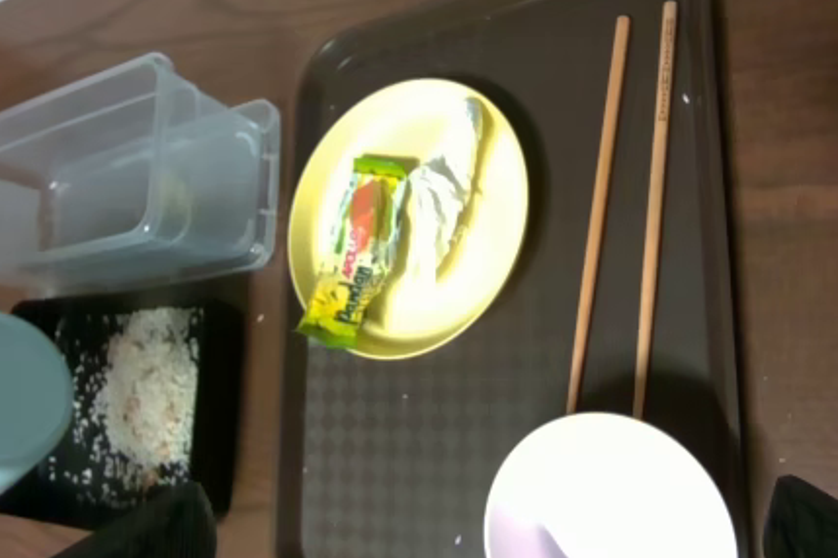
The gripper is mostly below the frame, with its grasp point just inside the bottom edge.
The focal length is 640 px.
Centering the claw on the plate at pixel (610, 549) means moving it 0.069 metres to the right and 0.183 metres down.
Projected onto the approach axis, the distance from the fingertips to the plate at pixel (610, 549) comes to 0.176 metres.
